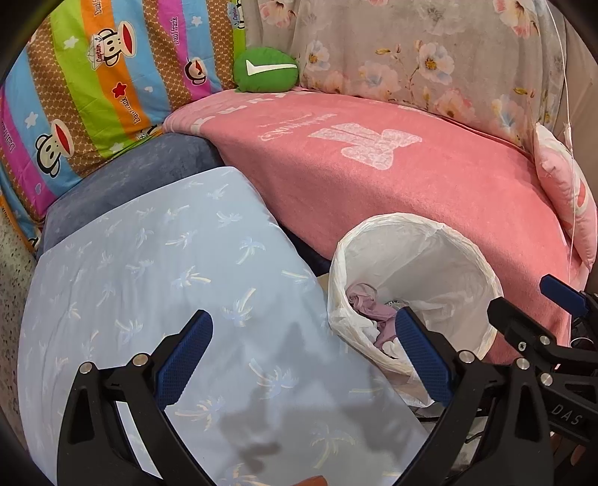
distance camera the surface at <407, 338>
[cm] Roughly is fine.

9 cm

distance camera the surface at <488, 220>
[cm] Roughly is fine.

30 cm

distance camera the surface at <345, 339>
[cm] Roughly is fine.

22 cm

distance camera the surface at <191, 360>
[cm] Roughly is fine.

8 cm

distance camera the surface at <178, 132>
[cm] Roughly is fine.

78 cm

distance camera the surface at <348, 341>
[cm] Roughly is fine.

22 cm

